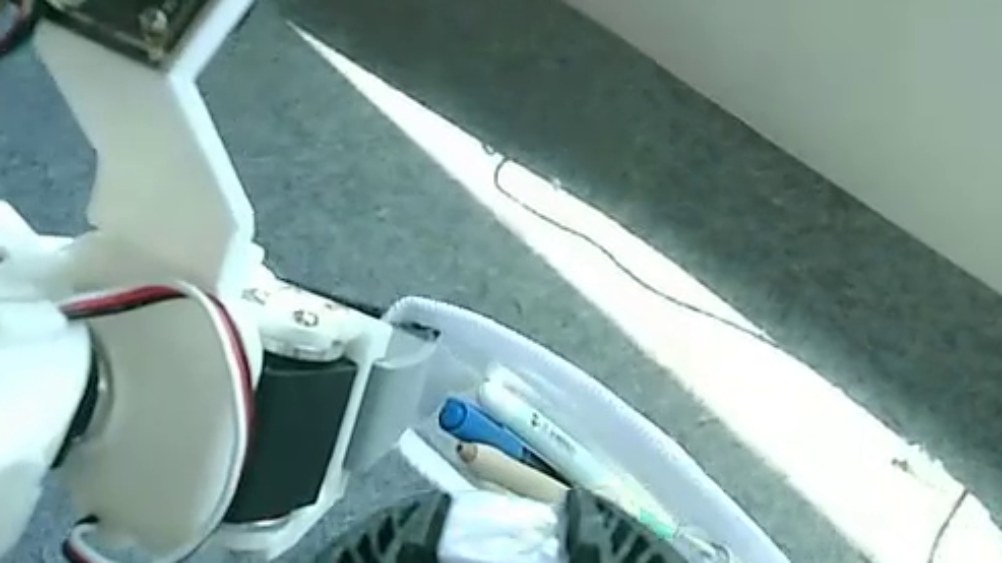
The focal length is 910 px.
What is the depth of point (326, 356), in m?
0.165
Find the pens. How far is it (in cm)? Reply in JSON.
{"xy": [496, 435], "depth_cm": 29.8}
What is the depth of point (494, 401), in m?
0.297
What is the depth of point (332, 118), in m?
0.553
